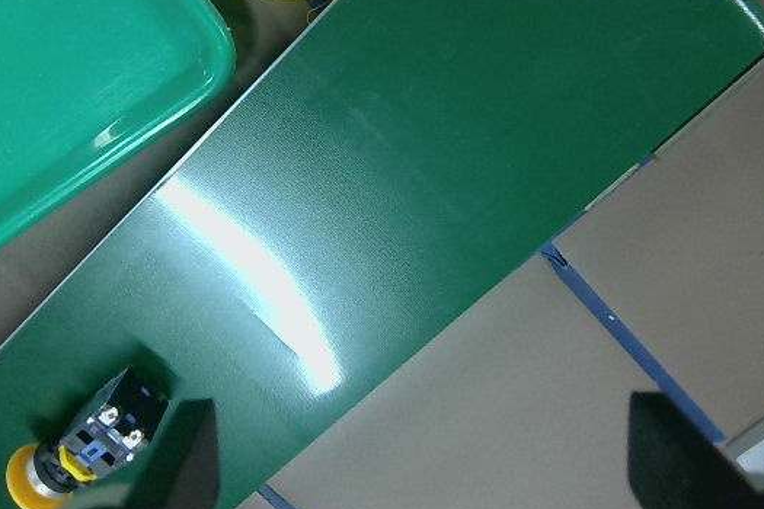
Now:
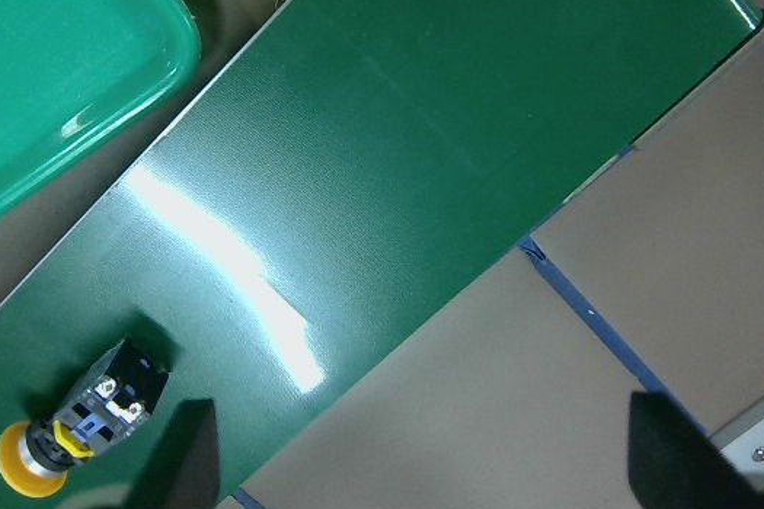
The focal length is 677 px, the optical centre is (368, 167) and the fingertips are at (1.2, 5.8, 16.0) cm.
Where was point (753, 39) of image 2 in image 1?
out of view
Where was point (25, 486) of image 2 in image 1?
[32, 505]
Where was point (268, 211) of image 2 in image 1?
[292, 224]
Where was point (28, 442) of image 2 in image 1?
[36, 465]
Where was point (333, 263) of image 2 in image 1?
[350, 280]
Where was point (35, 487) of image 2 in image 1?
[42, 507]
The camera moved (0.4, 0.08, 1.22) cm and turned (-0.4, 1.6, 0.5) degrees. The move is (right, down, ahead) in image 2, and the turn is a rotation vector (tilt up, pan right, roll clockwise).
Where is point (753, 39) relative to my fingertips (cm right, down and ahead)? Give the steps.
In image 1: out of view, so can't triangulate
Estimated depth ~ 28.3 cm
Right of the camera = (x - centre x) * depth / focal length = (753 - 368) * 28.3 / 677 = 16.1 cm
Down from the camera = (y - centre y) * depth / focal length = (39 - 167) * 28.3 / 677 = -5.4 cm
From the fingertips = (right, down, depth) - fingertips = (16.1, -5.4, 28.3) - (1.2, 5.8, 16.0) = (14.9, -11.2, 12.3) cm
Between the fingers? no
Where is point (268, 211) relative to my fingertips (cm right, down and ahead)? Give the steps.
In image 1: (292, 224)
Lens distortion: small
Without the rotation = (292, 224) rotated by (0.4, -1.6, -0.5) degrees = (273, 220)
Disparity in y = 220 - 211 = 9 px, too small to triangulate
Estimated depth ~ 30.7 cm
Right of the camera = (x - centre x) * depth / focal length = (268 - 368) * 30.7 / 677 = -4.5 cm
Down from the camera = (y - centre y) * depth / focal length = (211 - 167) * 30.7 / 677 = 2.0 cm
From the fingertips = (right, down, depth) - fingertips = (-4.5, 2.0, 30.7) - (1.2, 5.8, 16.0) = (-5.7, -3.8, 14.7) cm
Between the fingers? no
